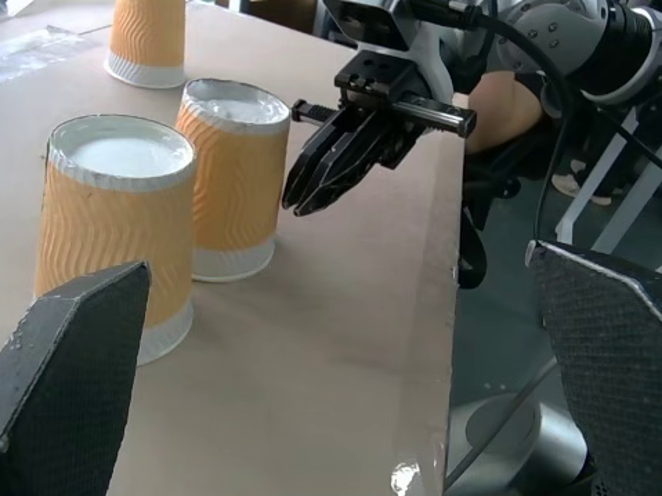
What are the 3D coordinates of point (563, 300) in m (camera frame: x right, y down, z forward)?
(0.038, 0.009, 0.093)

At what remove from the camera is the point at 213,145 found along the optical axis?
0.261 metres

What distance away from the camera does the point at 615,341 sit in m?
0.078

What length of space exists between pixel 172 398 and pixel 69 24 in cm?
49.3

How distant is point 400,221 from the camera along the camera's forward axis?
38.5cm

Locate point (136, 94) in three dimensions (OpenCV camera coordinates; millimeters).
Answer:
(-166, -131, 453)

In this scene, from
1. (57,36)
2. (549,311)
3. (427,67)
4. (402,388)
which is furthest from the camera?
(57,36)

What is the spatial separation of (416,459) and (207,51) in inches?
19.43

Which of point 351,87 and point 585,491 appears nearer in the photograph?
point 351,87

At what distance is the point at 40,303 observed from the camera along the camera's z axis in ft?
0.238

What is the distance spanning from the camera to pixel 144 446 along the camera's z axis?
194 mm

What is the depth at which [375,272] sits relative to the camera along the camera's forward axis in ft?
1.070

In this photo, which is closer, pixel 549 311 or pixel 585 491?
pixel 549 311

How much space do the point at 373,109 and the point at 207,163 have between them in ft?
0.332

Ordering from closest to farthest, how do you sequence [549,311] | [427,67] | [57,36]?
[549,311], [427,67], [57,36]

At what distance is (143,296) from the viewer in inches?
3.81

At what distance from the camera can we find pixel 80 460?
0.068m

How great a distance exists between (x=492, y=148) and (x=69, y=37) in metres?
0.678

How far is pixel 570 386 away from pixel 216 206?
8.44 inches

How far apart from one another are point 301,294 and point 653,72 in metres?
0.270

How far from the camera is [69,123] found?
209 millimetres

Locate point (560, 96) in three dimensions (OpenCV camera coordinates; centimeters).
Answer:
(14.4, -9.6, 35.3)

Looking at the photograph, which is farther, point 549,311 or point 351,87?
point 351,87
